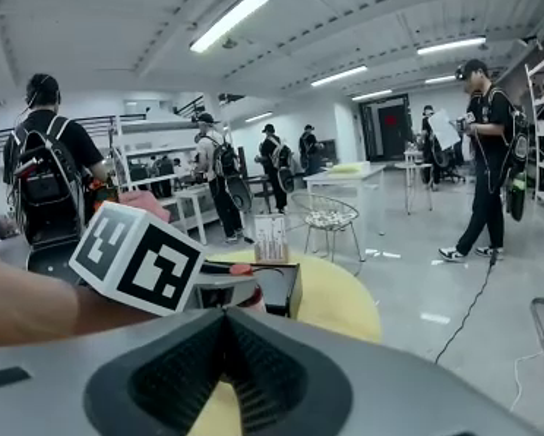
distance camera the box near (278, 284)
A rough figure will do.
approx. 0.4m
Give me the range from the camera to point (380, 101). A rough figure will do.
approx. 4.7m
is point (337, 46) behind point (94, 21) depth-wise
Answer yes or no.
yes
